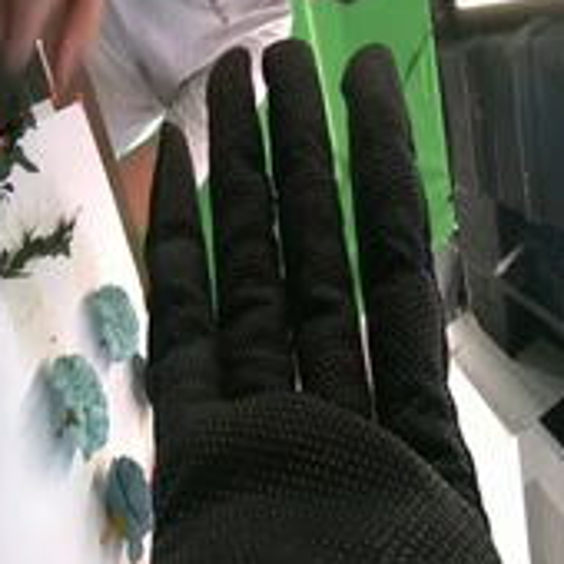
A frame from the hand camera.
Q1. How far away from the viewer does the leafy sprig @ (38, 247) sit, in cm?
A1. 25.8

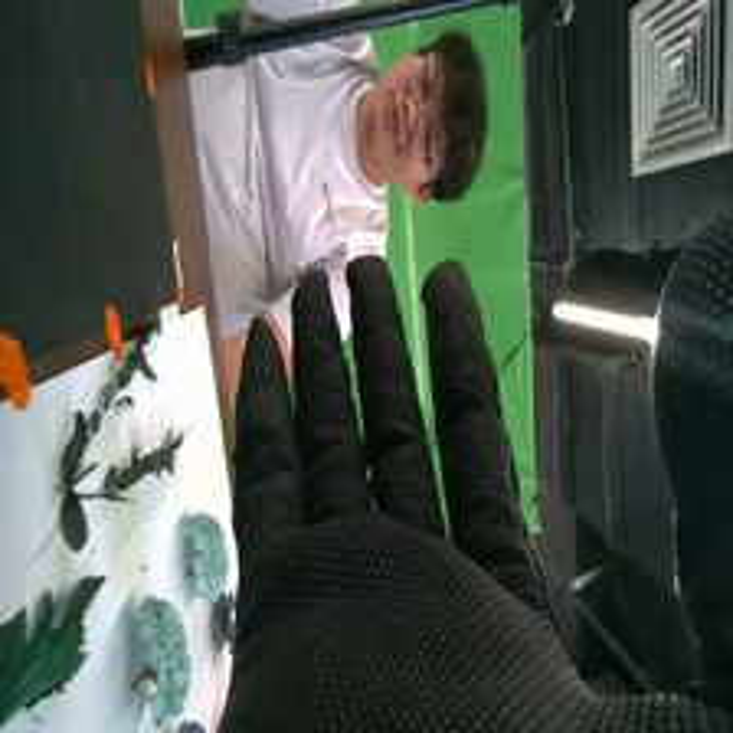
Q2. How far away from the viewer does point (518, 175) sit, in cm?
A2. 137.6

